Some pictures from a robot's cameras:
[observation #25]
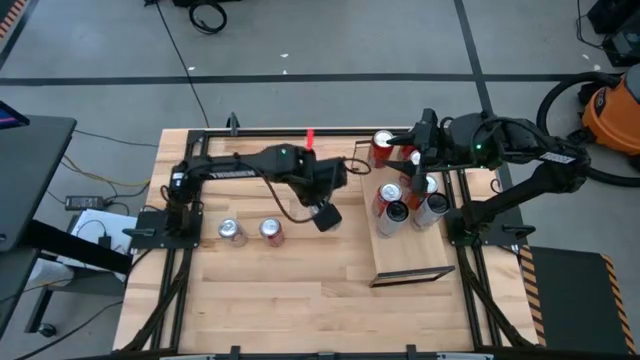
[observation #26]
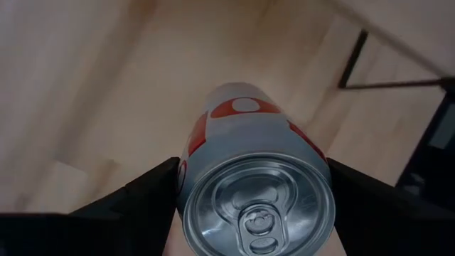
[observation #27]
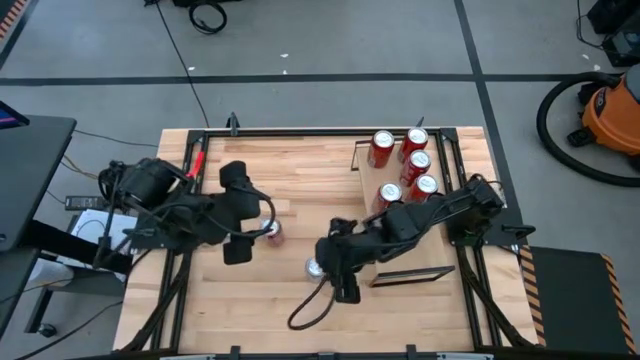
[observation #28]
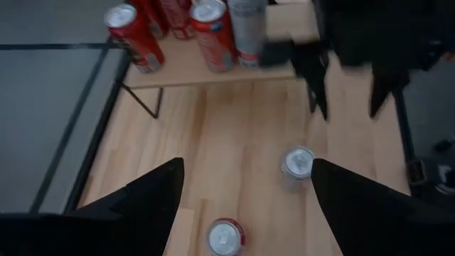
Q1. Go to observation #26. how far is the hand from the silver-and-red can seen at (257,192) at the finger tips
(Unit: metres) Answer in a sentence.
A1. The gap from the gripper tips to the silver-and-red can seen at (257,192) is around 0.025 m.

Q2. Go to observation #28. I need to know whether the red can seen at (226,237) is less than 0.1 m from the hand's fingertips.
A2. no

